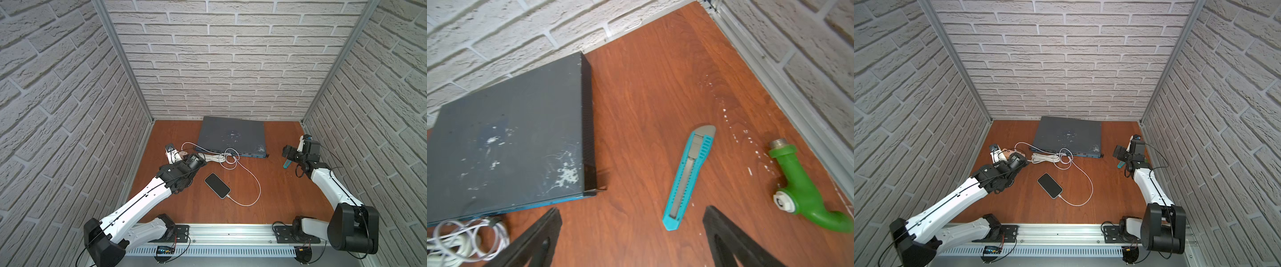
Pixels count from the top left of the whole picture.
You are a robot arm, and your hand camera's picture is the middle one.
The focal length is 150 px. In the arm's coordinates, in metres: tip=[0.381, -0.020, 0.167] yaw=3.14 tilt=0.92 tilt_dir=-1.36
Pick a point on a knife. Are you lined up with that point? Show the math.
Knife: pixel (687, 175)
Going straight down, the gripper lands at: (661, 209)
Gap right in the image: about 0.043 m
Gap up in the image: about 0.044 m
Image right, in the arm's axes = (cos(yaw), sin(yaw)) = (cos(3.14), sin(3.14)) = (-1.000, 0.002)
Image up, in the arm's axes = (-sin(yaw), cos(yaw)) = (-0.002, -1.000)
Move = gap right * image right + gap up * image up = 0.043 * (-1.000, 0.002) + 0.044 * (-0.002, -1.000) = (-0.043, -0.044) m
New position = tip + move = (0.381, -0.020) + (-0.043, -0.044) = (0.338, -0.064) m
Length of the move = sqrt((-0.043)^2 + (-0.044)^2) = 0.062 m
Lined up (within 0.02 m)? 0.062 >= 0.02, so no
